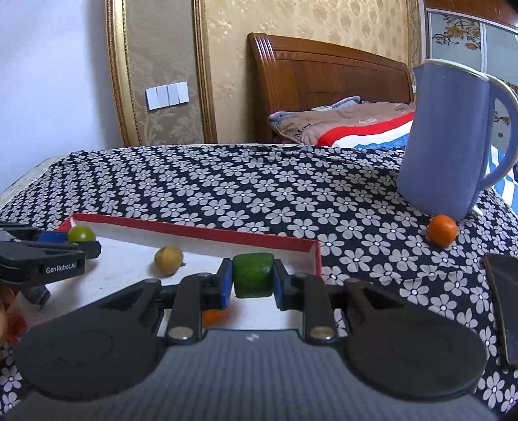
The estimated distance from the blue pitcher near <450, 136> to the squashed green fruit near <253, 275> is 0.331 m.
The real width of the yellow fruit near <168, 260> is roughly 0.027 m.
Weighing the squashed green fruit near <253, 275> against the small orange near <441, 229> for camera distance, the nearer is the squashed green fruit.
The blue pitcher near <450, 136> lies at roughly 0.243 m from the camera.
